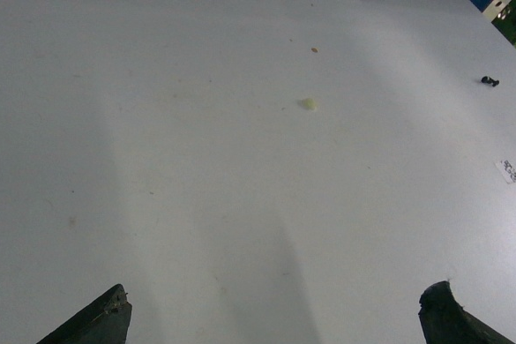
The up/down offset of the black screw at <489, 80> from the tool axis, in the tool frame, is 2.0cm up.
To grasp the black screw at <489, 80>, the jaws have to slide right.
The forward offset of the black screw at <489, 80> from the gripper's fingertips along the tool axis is 24.6cm.
